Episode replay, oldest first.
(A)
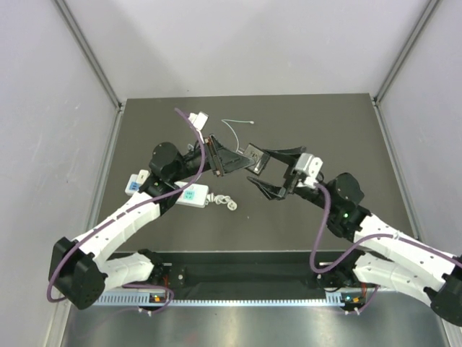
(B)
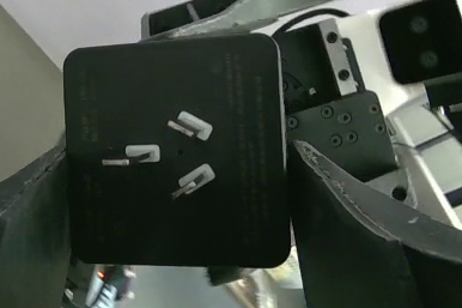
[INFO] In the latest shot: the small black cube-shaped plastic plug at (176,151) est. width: 5.9 cm.
